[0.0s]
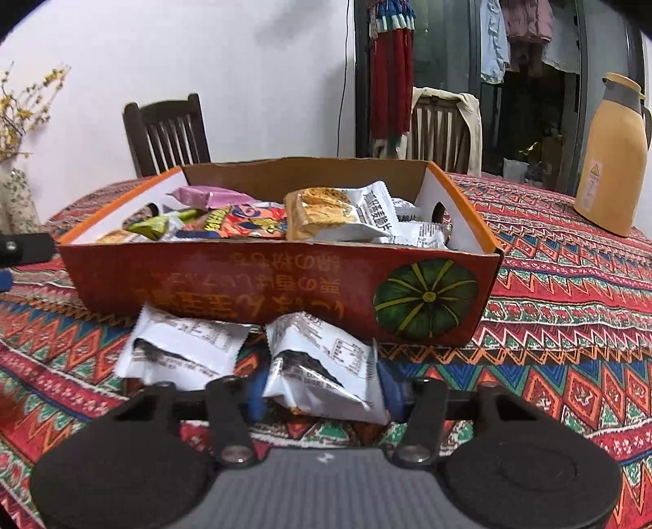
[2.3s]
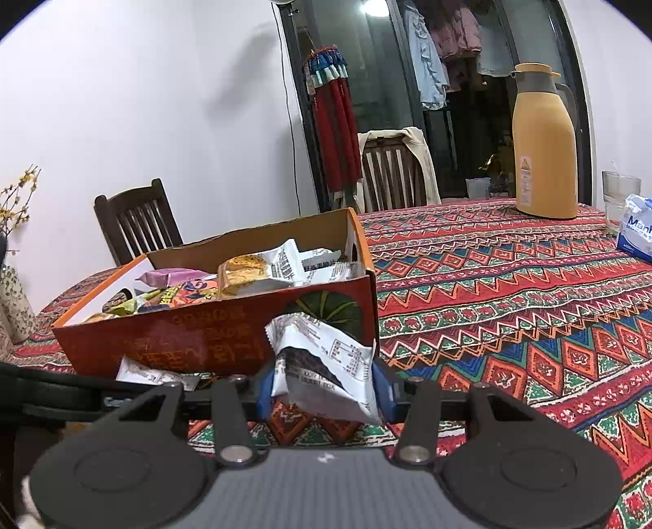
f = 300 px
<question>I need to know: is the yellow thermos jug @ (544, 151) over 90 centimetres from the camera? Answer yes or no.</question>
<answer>no</answer>
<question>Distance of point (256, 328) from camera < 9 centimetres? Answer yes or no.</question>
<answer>no</answer>
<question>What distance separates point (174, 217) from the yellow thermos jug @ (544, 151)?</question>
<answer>140.8 centimetres</answer>
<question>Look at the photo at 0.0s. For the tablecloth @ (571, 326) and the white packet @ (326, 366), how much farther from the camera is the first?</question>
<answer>6.5 centimetres</answer>
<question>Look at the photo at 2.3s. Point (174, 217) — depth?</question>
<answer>126.1 centimetres</answer>
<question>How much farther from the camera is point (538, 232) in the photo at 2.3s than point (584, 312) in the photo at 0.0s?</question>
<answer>19.9 centimetres</answer>
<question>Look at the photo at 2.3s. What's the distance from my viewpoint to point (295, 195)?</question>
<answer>187.9 centimetres</answer>
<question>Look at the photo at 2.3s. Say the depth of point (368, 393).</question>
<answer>11.9 centimetres</answer>
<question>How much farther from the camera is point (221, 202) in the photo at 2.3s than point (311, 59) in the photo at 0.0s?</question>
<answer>39.1 centimetres</answer>
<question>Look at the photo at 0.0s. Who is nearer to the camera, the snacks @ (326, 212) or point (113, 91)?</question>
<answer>the snacks @ (326, 212)</answer>
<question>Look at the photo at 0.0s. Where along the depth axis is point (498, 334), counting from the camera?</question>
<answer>18.9 centimetres</answer>
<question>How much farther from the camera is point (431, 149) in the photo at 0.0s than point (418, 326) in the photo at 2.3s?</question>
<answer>110.4 centimetres</answer>
